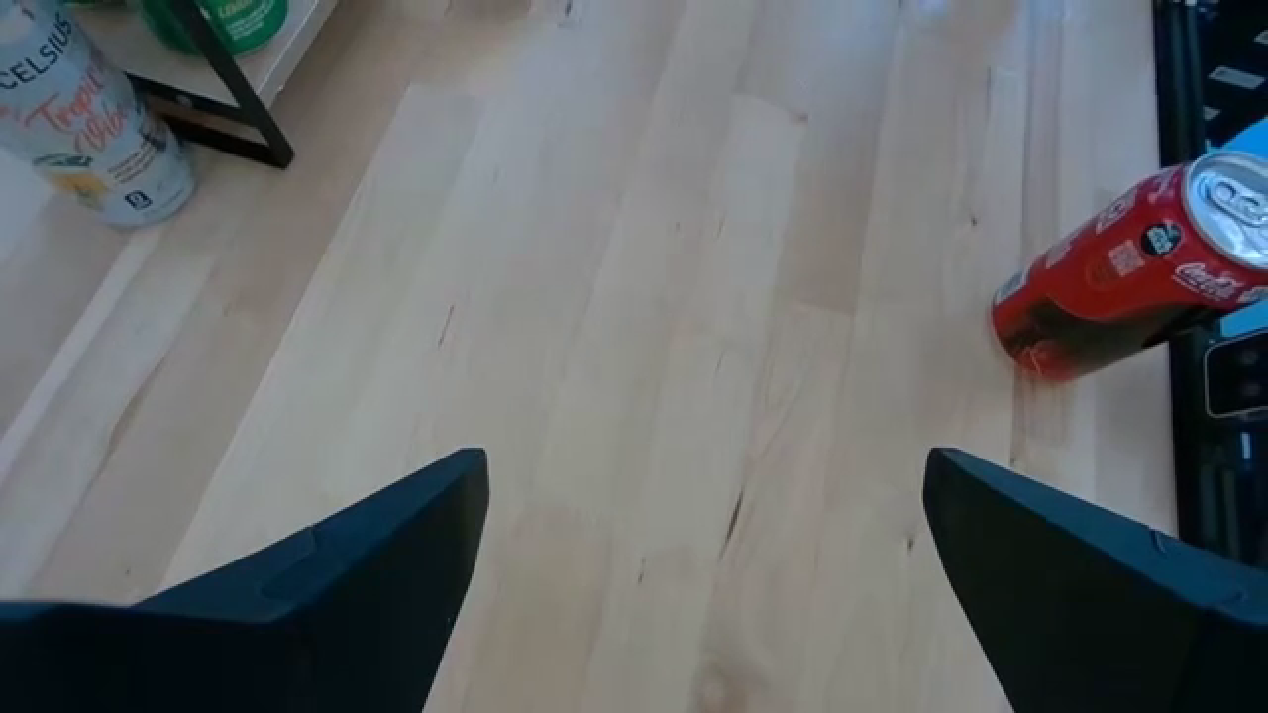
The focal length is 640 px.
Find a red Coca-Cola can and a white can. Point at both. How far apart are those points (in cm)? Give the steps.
Red Coca-Cola can: at (1160, 266), depth ≈ 25.7 cm
White can: at (82, 127), depth ≈ 26.7 cm
Gap across the image ≈ 45.0 cm
Depth gap = 26.7 - 25.7 = 1.0 cm
Total distance = sqrt(gap across the image^2 + depth gap^2) = sqrt(45.0^2 + 1.0^2) = 45.0 cm
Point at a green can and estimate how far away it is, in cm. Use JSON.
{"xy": [240, 32], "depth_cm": 29.4}
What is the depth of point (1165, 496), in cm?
33.8
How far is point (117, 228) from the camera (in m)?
0.326
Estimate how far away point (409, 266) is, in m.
0.336
